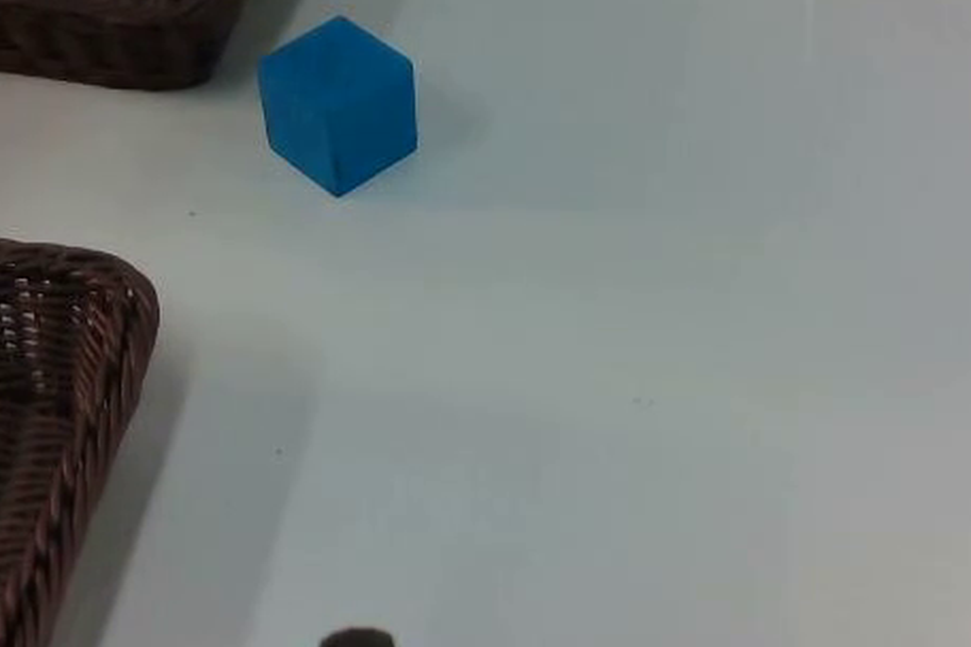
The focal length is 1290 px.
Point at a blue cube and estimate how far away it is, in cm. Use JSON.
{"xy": [335, 105], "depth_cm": 53.8}
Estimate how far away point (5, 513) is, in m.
0.454
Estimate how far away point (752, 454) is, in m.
0.477
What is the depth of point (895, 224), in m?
0.556
